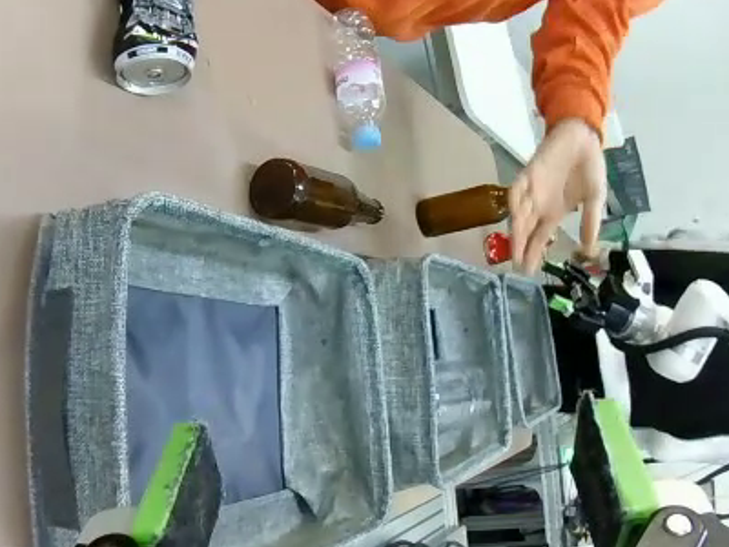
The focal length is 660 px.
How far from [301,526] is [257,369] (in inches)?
5.38

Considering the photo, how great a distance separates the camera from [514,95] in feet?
5.448

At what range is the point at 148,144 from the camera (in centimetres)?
45.6

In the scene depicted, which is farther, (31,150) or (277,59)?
(277,59)

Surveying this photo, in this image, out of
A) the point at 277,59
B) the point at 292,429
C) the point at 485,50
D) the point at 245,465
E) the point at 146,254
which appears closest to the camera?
the point at 146,254

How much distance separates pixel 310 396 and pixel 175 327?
0.509 ft

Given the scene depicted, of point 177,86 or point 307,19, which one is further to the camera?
point 307,19

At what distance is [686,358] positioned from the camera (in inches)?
42.36

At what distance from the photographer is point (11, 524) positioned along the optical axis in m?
0.308

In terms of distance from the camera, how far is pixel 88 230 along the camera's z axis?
0.326m

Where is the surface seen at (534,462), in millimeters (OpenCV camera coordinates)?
(567, 613, 2062)

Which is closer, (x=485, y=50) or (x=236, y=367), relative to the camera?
(x=236, y=367)

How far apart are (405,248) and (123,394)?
55.6 centimetres

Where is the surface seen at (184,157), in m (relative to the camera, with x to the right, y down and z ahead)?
(-0.138, -0.089, 0.491)

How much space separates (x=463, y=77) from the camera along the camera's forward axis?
4.150 ft

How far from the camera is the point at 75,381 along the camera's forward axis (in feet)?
1.037

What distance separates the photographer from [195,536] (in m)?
0.126

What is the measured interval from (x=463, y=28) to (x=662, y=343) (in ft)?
2.520

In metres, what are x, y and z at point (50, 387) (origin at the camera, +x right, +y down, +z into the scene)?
(-0.167, 0.063, 0.324)

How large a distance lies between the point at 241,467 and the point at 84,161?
0.252m

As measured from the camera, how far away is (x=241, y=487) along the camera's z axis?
0.475 meters

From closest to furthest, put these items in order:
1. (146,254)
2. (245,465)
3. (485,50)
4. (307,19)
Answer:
(146,254) → (245,465) → (307,19) → (485,50)

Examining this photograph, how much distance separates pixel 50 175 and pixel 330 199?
0.877 ft
